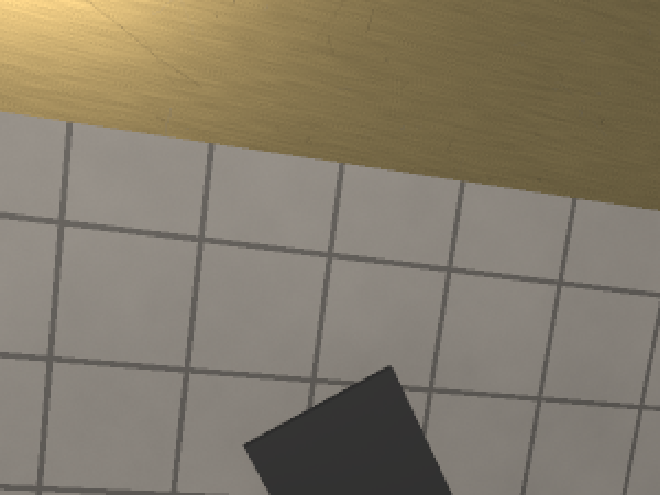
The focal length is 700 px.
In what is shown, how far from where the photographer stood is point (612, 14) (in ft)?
0.923

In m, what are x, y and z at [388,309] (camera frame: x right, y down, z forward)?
(0.021, 0.024, 0.263)

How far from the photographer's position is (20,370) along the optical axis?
23.2 cm

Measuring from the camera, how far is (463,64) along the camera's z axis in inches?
10.54

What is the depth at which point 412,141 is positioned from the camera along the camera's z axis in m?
0.264

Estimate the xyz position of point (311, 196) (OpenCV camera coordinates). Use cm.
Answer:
(-0.7, -1.7, 25.4)

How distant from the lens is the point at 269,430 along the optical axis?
0.254 m

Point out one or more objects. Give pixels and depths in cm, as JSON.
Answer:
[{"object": "tile", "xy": [350, 474], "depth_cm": 25.8}]

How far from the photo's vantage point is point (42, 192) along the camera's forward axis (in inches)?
9.10

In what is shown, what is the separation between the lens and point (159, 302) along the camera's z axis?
242 millimetres

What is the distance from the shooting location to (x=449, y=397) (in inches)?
10.66
